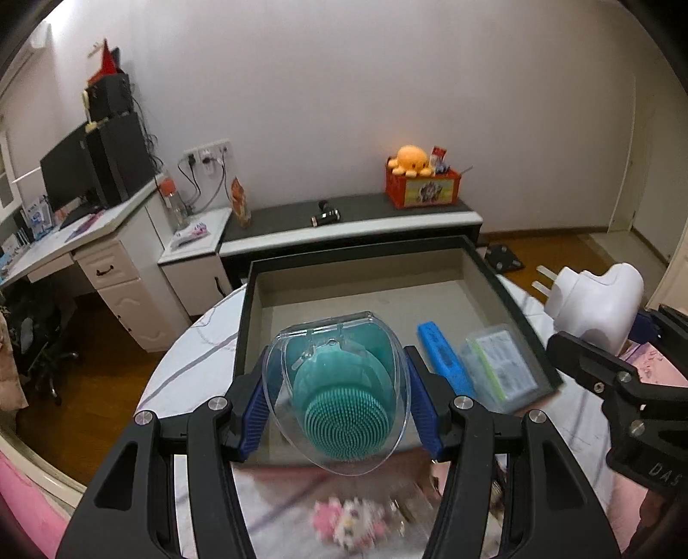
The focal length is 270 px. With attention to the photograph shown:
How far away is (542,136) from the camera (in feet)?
3.751

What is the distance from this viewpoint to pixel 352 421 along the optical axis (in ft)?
0.272

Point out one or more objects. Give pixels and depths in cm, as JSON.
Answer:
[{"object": "round marbled table", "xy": [181, 370], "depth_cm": 26.5}, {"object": "teal silicone brush", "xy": [340, 400], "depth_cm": 8.4}, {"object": "dark-rimmed tray", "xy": [247, 301], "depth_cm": 27.2}, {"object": "printed label", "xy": [499, 366], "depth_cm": 20.6}, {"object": "blue bar", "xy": [443, 357], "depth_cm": 24.1}, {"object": "low dark cabinet", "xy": [353, 215], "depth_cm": 115.1}]

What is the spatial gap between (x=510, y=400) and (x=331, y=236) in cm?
91.6

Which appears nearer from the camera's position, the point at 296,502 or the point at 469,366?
the point at 296,502

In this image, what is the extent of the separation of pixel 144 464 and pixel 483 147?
1.680 metres

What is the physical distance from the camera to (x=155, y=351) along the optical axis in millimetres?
1122

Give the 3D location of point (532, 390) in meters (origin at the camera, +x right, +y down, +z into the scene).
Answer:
(0.178, 0.098, 0.180)

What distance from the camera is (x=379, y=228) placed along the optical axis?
1.052 meters

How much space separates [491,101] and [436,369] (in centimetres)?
153.1

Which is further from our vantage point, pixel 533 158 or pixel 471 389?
pixel 533 158

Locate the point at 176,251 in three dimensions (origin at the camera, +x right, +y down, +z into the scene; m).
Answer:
(-0.707, -0.137, 1.001)

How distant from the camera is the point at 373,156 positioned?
47.52 inches

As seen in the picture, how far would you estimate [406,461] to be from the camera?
18.6cm

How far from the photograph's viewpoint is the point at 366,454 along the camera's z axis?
8.7 cm

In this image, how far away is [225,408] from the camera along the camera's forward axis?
71 millimetres

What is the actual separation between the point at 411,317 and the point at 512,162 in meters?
1.614

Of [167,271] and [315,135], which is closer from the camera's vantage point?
[167,271]
